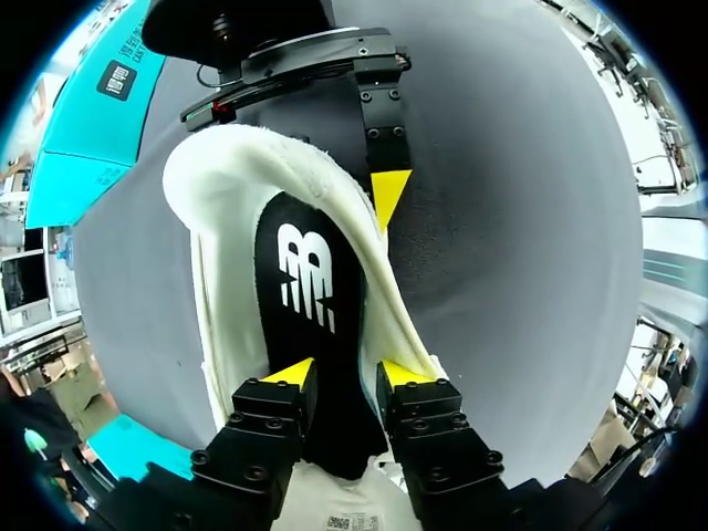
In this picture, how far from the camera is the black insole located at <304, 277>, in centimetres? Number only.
12.3
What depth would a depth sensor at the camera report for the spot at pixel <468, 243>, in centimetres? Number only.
14.7
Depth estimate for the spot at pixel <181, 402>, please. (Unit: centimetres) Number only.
19.7
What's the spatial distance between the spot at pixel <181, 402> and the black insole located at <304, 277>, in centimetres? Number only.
25.3
